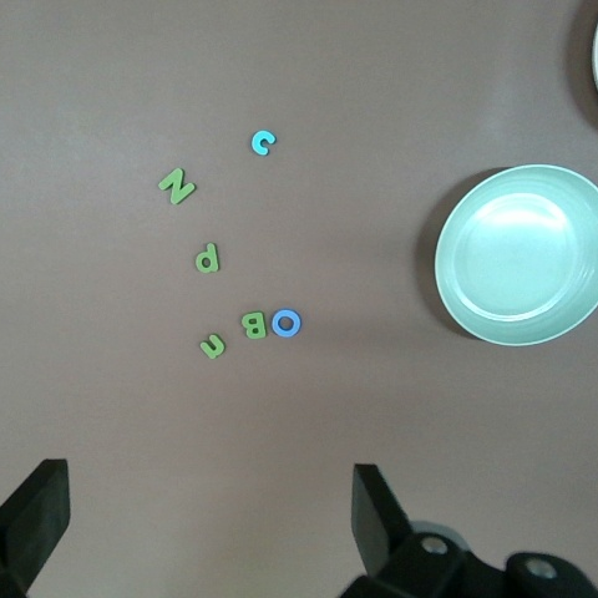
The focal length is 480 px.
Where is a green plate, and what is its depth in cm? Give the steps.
Position in the image: (527, 258)
Edge pixels: (459, 323), (594, 187)
Size in the image = √((594 − 459)² + (323 − 187)²) = 192 px
Physical size ≈ 19.6 cm
Depth = focal length × physical size ÷ size in the image = 480 × 19.6 ÷ 192 = 49.0 cm
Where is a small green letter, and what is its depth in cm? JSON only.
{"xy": [253, 320], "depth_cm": 56.8}
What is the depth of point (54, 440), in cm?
61.2
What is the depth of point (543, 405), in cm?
58.3
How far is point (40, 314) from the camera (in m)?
0.577
